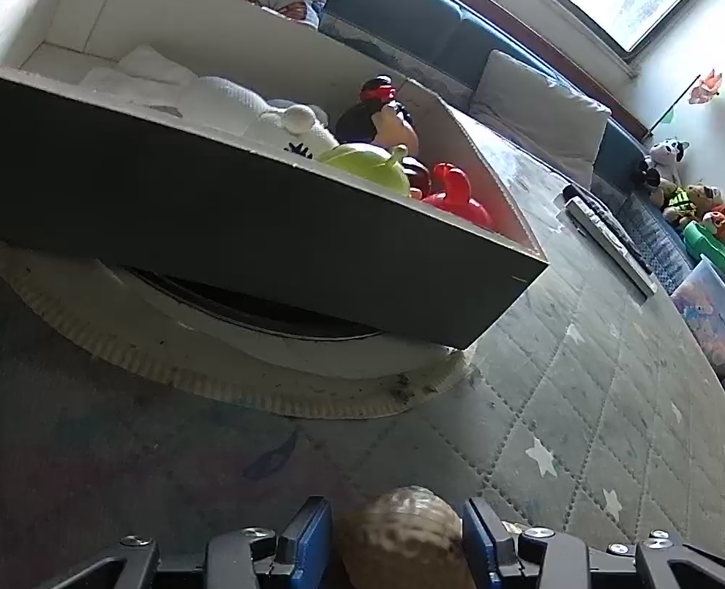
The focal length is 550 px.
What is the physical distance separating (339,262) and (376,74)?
7.70 inches

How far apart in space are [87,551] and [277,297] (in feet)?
0.441

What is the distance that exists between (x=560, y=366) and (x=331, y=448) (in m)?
0.208

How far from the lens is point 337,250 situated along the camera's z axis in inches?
8.62

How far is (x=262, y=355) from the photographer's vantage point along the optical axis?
217mm

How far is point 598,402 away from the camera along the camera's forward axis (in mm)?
346

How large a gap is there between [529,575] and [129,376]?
14.2cm

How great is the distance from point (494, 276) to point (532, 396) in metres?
0.092

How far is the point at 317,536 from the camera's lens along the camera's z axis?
0.120 m

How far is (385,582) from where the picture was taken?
0.478 feet

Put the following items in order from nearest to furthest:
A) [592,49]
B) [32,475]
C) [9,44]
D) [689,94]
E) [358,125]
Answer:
[32,475] < [9,44] < [358,125] < [689,94] < [592,49]

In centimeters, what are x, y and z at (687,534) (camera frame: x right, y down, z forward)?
(22.5, 15.9, 29.9)

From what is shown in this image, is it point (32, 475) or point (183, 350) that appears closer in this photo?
point (32, 475)

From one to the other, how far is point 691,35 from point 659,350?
9.500 ft

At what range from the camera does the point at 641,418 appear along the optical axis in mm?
373

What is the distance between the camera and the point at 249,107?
26.5cm

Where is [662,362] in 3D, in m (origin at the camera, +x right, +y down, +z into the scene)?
(0.303, 0.061, 0.488)

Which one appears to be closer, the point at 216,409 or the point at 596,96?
the point at 216,409

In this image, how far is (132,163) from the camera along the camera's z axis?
16.8 cm

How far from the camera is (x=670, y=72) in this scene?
2.501 meters

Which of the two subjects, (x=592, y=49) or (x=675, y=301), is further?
(x=592, y=49)

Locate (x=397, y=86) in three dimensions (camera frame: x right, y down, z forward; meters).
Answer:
(0.023, -0.149, 0.369)

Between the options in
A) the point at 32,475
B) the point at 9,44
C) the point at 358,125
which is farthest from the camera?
the point at 358,125
